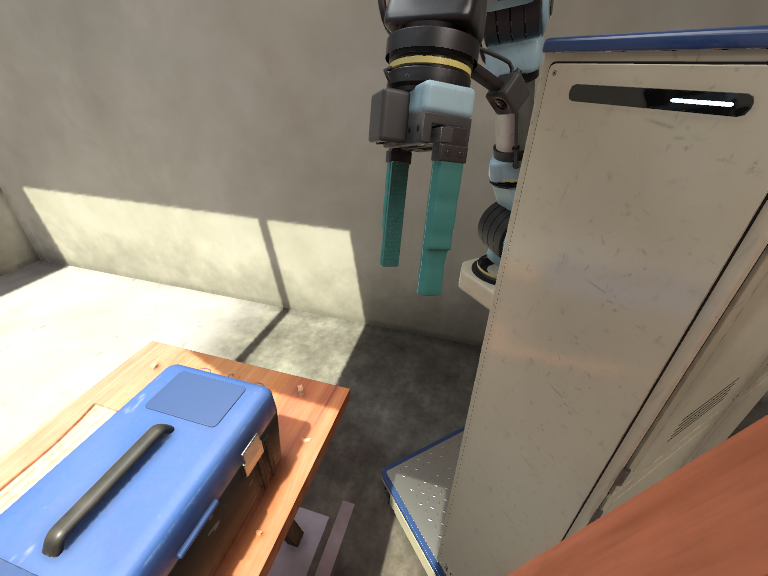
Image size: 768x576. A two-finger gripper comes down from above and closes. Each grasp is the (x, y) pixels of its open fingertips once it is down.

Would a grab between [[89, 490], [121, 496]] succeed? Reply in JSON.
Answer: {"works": true}

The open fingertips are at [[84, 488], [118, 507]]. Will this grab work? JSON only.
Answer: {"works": true}

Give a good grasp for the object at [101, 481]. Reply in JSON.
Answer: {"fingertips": [[97, 472], [138, 486]]}

